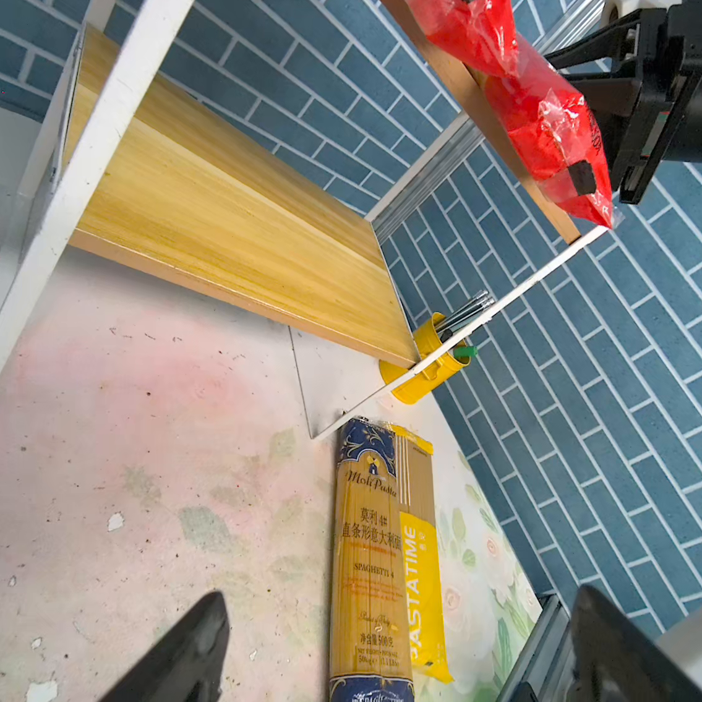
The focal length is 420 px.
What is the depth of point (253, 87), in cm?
54.2
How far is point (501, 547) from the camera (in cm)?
68.0
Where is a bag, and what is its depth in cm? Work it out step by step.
Location: (547, 118)
Endpoints: (522, 158), (594, 118)
Apparent span = sqrt((594 - 522)^2 + (158 - 118)^2) = 82 px
Real span ≈ 3.8 cm
Distance from the camera = focal length * real span / apparent span = 420 * 3.8 / 82 = 19.5 cm
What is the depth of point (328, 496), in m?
0.462
